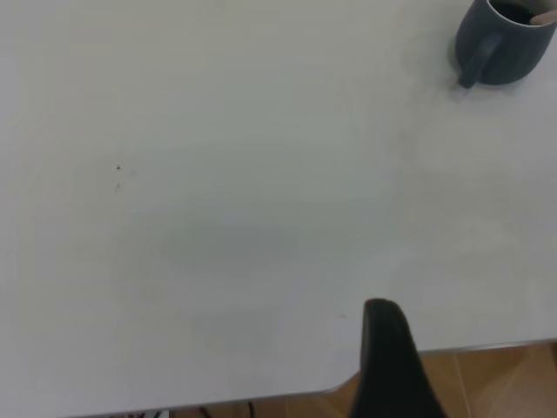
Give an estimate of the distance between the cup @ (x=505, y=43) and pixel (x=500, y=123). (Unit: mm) 91
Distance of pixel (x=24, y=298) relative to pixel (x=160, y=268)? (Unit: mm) 119
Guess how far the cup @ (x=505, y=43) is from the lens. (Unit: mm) 513
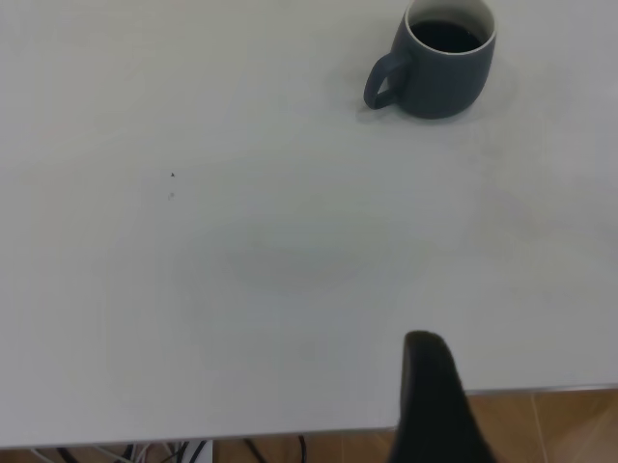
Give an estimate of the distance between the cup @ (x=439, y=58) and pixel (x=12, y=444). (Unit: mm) 453
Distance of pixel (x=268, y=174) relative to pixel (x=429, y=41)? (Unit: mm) 195
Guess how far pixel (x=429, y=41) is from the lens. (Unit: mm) 557
